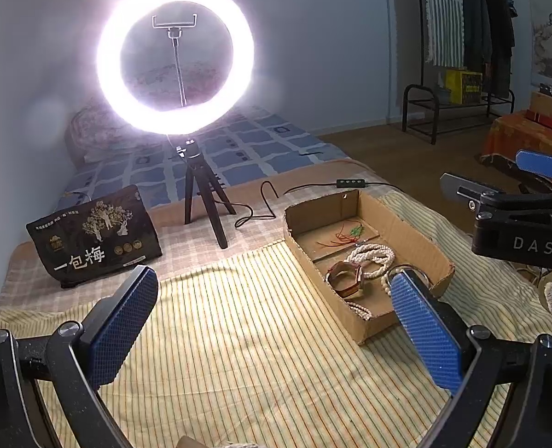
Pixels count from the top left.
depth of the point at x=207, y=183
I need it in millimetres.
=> roughly 514 mm
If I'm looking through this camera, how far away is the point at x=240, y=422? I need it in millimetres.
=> roughly 267 mm
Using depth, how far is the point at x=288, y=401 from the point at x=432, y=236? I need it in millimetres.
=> roughly 382 mm
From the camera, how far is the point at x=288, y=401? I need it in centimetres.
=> roughly 28.7 cm
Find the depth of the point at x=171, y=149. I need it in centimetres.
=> roughly 106.0 cm
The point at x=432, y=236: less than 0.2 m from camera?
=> no
